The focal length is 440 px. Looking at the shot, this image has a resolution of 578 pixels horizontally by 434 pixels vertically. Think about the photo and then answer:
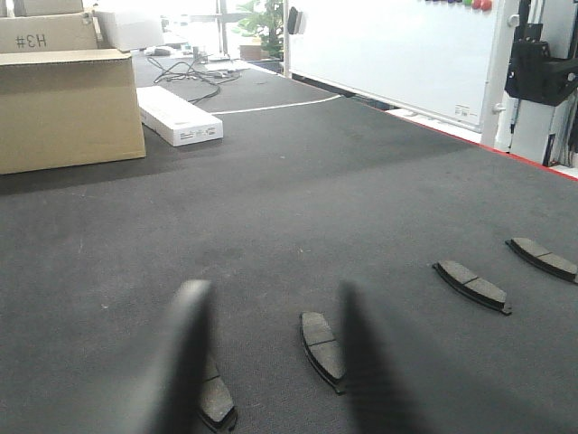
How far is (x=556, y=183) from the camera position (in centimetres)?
87.1

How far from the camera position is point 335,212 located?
0.776 metres

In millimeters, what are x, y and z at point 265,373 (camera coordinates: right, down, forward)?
(-13, 178, 452)

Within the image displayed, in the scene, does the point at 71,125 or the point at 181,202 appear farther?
the point at 71,125

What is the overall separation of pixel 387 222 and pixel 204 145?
564 mm

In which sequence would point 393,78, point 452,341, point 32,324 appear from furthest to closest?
point 393,78
point 32,324
point 452,341

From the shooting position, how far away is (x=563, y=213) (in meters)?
0.758

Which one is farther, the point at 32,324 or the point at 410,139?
the point at 410,139

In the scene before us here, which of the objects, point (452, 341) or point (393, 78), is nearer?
point (452, 341)

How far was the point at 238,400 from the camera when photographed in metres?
0.425

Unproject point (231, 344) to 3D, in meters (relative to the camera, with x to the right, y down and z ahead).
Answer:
(-0.051, 0.161, 0.491)

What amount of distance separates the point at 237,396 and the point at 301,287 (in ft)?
0.603

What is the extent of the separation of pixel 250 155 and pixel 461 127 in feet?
1.857

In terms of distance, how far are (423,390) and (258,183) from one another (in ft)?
2.714

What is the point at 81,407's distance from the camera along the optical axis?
2.78 inches

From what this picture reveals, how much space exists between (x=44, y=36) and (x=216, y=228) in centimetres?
55.7

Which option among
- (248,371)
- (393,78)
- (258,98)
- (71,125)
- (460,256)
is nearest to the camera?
(248,371)

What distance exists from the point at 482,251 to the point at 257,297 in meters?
0.340

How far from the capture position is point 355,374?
0.103 m

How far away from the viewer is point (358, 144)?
112.1 cm

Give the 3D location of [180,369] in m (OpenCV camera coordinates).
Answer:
(-0.019, 0.034, 0.088)

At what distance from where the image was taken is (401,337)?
0.303 ft

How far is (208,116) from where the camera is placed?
3.953ft
